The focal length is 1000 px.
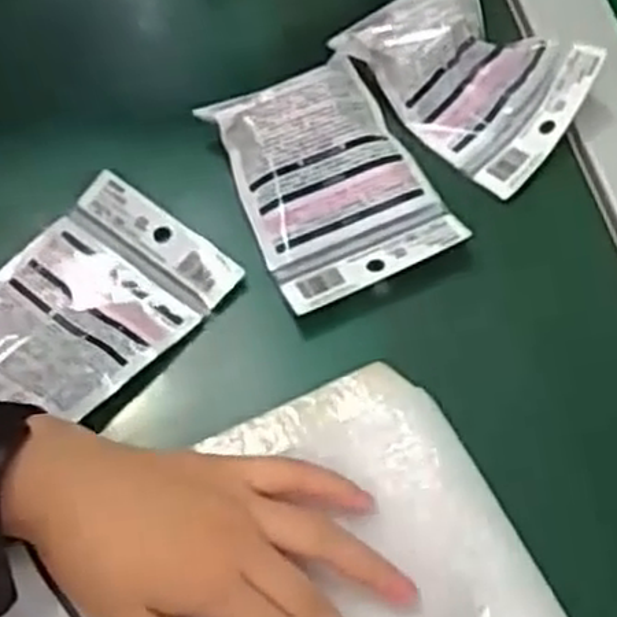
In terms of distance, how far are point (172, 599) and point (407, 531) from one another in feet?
0.37

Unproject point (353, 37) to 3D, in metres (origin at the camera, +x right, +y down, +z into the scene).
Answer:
(0.025, -0.145, 0.558)

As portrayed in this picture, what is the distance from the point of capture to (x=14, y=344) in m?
0.50

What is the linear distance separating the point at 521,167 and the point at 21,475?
11.85 inches

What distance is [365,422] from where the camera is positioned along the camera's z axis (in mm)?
464

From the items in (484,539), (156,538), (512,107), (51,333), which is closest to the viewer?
(156,538)

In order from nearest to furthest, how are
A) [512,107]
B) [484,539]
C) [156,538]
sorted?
[156,538] → [484,539] → [512,107]

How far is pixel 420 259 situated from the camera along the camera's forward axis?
0.51m

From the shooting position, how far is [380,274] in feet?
1.65

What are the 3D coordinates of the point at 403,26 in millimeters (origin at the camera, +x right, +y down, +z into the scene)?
(52, -150, 556)

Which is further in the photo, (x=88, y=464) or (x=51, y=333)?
(x=51, y=333)

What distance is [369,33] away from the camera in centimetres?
55.6

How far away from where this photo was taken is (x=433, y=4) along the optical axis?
0.55 m

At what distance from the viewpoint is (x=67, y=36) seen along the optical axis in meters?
0.63

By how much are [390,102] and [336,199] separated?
0.07 metres

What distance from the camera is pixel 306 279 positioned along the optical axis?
1.650 ft

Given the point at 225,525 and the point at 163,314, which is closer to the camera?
the point at 225,525

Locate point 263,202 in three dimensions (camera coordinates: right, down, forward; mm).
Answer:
(-22, -52, 516)

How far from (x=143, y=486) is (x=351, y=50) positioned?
0.27 m

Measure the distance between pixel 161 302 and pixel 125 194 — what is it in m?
0.07

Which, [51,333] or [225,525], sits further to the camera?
[51,333]

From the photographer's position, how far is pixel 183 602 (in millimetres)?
395

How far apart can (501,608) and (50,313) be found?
0.854 feet
